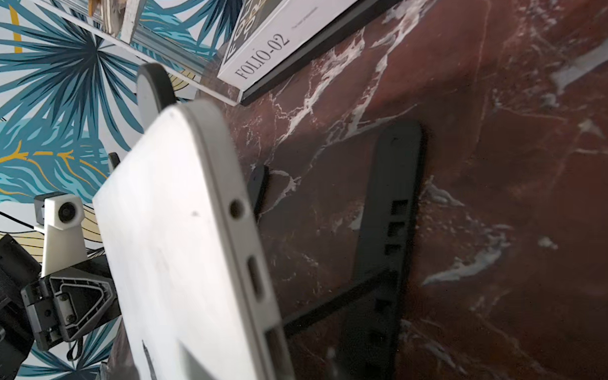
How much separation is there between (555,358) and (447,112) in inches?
4.24

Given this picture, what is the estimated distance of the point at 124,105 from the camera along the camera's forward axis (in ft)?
2.522

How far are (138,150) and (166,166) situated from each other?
2.4cm

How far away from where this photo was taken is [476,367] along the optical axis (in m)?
0.140

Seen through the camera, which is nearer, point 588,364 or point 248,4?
point 588,364

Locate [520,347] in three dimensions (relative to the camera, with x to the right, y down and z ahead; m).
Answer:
(0.070, 0.049, 0.133)

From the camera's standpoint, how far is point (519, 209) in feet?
0.489

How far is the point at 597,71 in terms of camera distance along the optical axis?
146 millimetres

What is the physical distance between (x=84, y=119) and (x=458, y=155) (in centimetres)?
80.7

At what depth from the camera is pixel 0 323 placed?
32.8 cm

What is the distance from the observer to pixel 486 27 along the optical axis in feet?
0.626

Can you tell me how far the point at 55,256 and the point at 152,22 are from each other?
646 millimetres

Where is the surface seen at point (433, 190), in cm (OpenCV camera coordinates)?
(5.9, 0.0, 18.1)

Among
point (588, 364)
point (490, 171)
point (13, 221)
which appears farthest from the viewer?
point (13, 221)

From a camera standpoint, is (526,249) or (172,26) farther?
(172,26)

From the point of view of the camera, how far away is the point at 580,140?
0.468 ft

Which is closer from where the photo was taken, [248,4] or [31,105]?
[248,4]

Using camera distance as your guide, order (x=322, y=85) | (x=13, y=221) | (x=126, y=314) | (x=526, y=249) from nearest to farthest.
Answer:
(x=526, y=249)
(x=126, y=314)
(x=322, y=85)
(x=13, y=221)

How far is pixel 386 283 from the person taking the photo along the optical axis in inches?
6.88

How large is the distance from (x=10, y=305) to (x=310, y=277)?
1.246 feet

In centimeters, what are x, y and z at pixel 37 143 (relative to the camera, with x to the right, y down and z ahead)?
(-59.6, -9.8, 64.5)

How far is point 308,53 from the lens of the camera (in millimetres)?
324

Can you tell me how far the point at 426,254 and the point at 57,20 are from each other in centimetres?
91.7
